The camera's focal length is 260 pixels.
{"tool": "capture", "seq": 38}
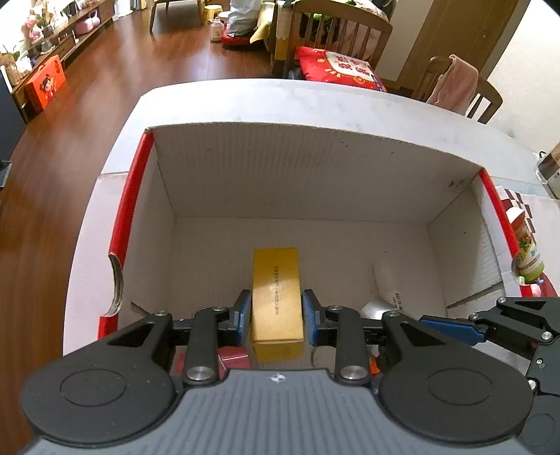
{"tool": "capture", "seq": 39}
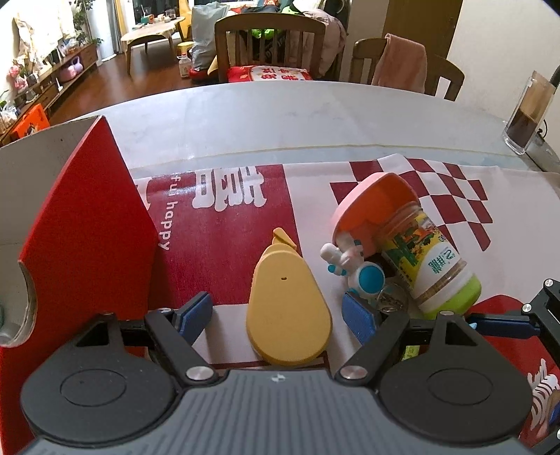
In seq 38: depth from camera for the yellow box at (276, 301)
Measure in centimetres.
roughly 14.0 centimeters

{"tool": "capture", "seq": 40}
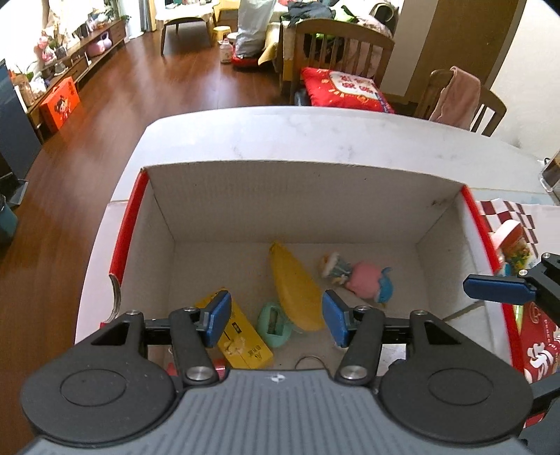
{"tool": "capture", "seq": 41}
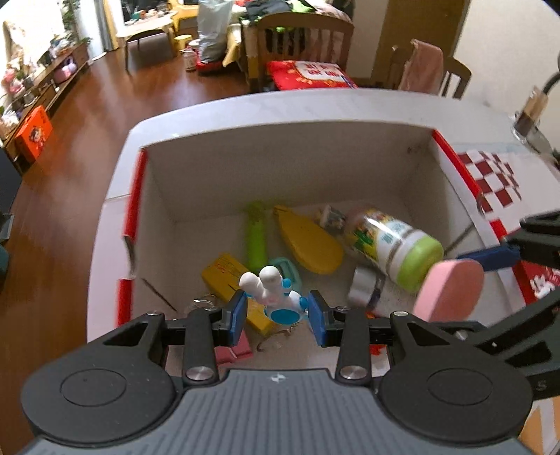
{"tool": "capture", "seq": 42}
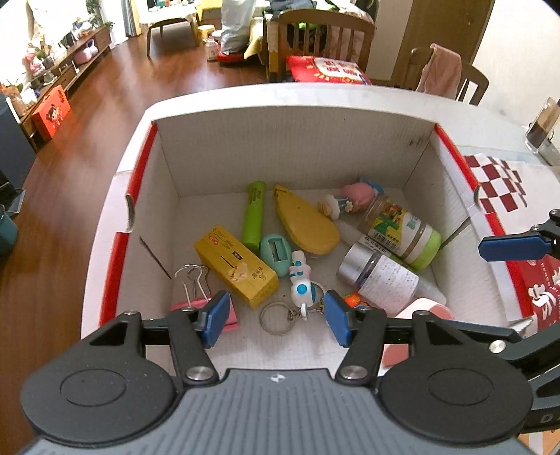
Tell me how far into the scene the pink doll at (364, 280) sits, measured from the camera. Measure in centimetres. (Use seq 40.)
roughly 22.4 centimeters

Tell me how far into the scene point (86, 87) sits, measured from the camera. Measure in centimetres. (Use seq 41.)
roughly 208.9 centimeters

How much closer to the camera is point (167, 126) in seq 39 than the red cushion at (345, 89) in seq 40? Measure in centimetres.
56.5 centimeters

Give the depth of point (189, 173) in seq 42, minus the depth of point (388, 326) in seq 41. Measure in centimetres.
16.0 centimeters

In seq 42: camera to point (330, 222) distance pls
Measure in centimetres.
roughly 25.3 centimeters

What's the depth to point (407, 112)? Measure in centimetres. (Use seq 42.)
roughly 41.3 centimeters

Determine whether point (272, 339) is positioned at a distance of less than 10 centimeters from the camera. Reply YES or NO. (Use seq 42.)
NO

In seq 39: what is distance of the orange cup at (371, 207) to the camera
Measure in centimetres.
roughly 15.6 centimeters

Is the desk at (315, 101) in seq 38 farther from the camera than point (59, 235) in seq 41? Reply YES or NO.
NO

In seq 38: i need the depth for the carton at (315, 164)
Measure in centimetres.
roughly 18.6 centimeters

